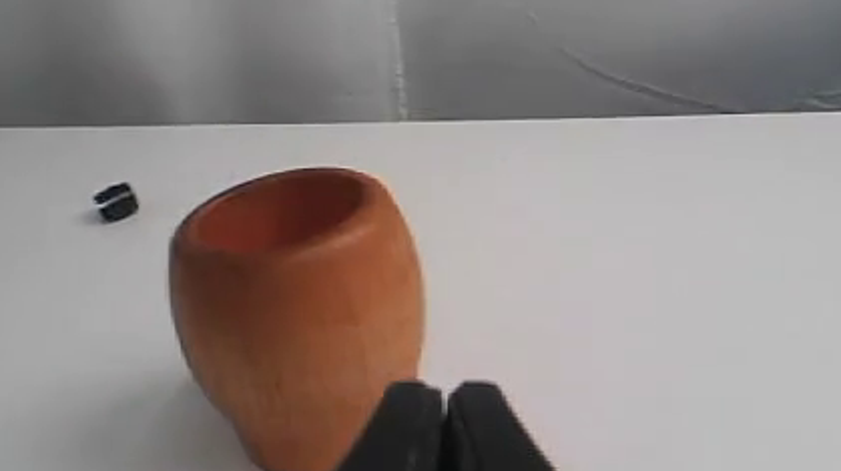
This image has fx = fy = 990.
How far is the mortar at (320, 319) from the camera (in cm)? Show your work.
Actual size ≈ 10.2 cm
Edge pixels: (184, 357), (424, 291)
Size in pixels = √((424 - 184)² + (357 - 291)²) = 249 px
Distance = focal length · actual size / size in pixels = 990 · 10.2 / 249 = 40.6 cm
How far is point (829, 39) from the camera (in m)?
0.738
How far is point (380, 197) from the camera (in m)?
0.409
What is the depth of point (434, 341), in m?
0.501
